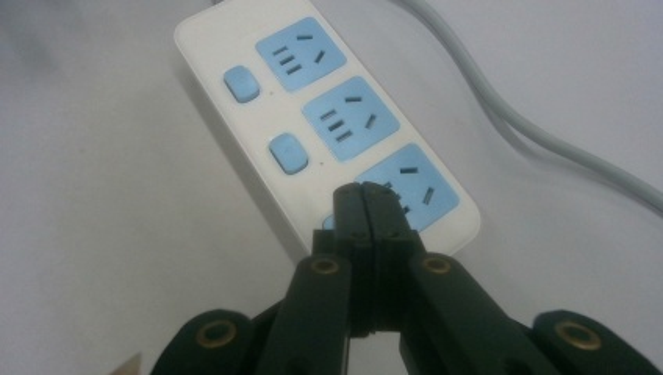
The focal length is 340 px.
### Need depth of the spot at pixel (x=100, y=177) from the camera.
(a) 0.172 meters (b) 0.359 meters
(a)

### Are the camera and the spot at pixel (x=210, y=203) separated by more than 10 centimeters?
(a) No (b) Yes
(b)

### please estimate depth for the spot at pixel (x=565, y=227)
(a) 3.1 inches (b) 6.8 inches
(b)

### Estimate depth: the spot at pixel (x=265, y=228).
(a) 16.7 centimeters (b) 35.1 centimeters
(a)

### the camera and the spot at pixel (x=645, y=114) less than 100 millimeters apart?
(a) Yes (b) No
(b)

